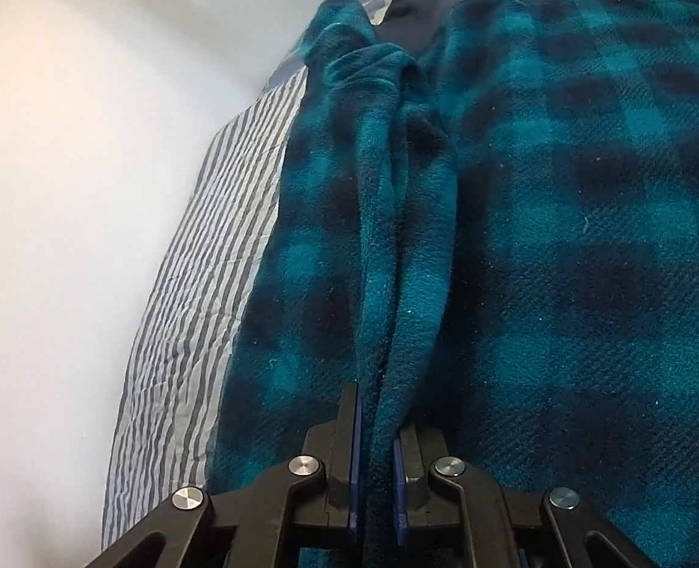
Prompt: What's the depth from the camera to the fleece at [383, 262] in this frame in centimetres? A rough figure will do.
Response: 13 cm, roughly.

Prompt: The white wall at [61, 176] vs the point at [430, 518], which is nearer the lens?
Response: The point at [430, 518], by the look of it.

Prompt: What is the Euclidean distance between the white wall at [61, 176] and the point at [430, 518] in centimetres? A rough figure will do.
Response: Looks like 64 cm.

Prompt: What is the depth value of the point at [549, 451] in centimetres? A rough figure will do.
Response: Maybe 9 cm.

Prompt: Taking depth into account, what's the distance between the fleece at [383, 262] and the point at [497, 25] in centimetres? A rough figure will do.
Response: ~19 cm

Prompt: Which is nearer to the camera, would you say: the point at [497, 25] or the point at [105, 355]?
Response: Pretty sure it's the point at [497, 25].

